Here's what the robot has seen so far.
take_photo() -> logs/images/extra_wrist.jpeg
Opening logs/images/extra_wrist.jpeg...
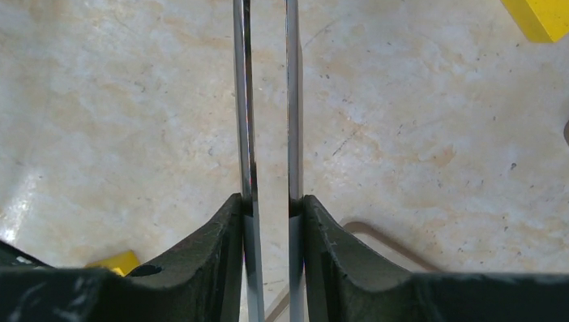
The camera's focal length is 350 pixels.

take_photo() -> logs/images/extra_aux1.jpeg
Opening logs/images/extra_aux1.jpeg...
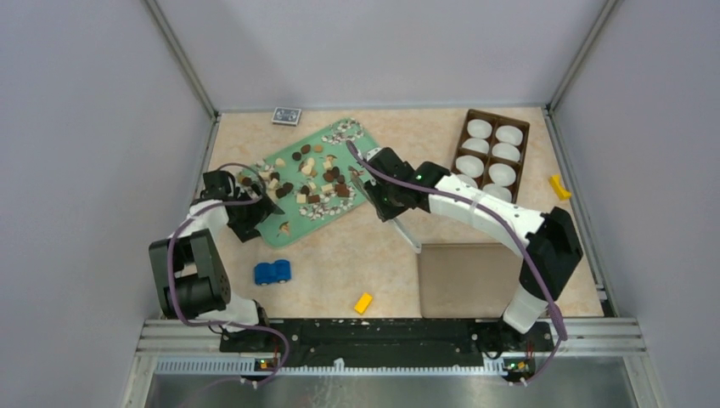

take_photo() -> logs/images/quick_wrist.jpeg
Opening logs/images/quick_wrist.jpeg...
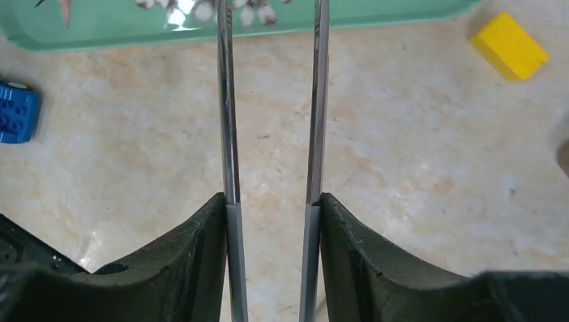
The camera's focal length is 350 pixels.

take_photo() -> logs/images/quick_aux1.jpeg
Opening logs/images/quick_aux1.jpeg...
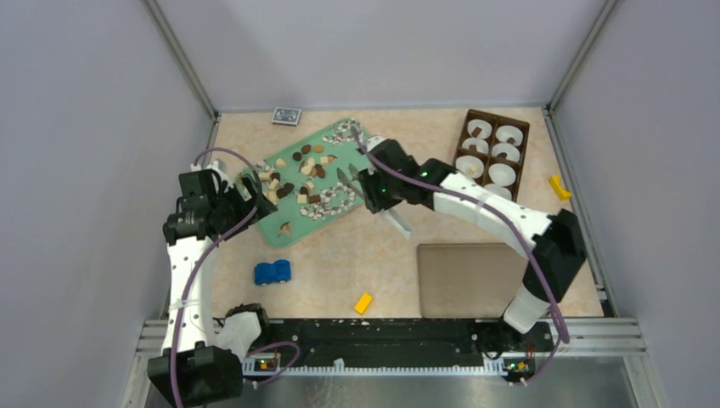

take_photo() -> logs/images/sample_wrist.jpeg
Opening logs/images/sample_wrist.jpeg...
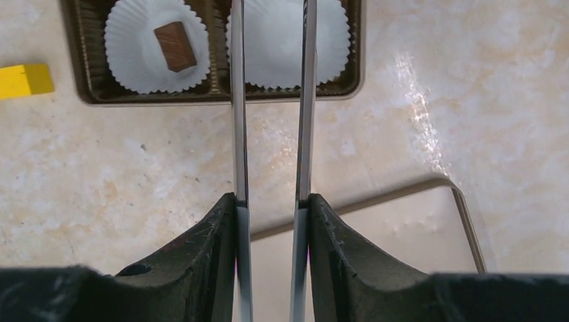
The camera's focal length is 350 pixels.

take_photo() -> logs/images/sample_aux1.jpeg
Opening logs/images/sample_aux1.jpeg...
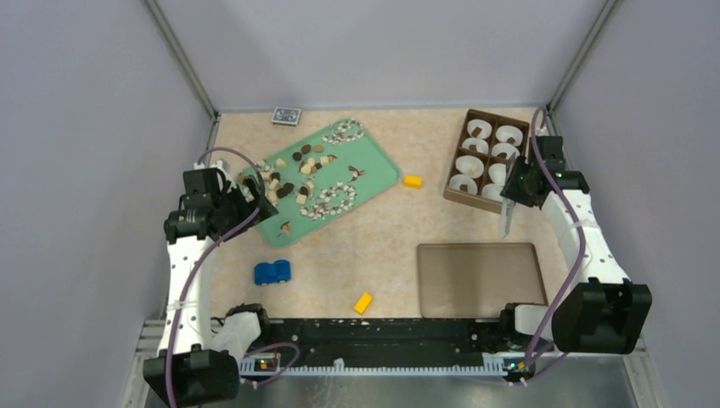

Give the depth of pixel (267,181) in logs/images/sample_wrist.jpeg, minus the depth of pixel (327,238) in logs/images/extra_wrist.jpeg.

0.207 m

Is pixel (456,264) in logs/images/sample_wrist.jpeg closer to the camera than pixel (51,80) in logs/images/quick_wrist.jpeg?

Yes

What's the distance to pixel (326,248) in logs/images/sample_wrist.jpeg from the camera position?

About 0.092 m

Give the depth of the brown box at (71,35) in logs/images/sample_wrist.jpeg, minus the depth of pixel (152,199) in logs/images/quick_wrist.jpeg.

-0.120 m

